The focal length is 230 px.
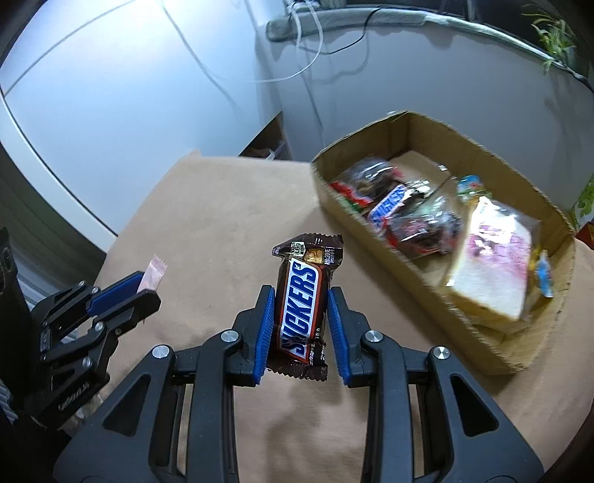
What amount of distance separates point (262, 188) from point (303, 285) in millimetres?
210

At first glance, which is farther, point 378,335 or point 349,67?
point 349,67

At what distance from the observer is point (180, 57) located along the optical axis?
0.329 metres

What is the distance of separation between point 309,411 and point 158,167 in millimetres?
483

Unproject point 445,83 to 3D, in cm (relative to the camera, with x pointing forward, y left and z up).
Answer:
(38.4, -36.1, 37.2)

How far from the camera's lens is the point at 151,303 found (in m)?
0.128

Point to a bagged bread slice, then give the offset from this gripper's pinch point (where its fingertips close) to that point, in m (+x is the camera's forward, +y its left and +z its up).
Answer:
(493, 260), offset (0.008, -0.161, 0.015)

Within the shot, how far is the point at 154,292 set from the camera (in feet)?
0.426

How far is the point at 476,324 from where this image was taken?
0.136m

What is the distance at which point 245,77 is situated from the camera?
513 millimetres

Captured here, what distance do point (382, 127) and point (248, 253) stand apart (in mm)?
213

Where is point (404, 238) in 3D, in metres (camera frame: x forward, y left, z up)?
(0.171, -0.085, -0.003)

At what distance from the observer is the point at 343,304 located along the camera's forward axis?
4.07 inches

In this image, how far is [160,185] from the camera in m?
0.385

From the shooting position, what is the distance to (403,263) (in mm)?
141

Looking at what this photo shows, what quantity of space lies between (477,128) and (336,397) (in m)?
0.669

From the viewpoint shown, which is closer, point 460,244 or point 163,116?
point 460,244

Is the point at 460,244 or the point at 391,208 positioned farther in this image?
the point at 391,208
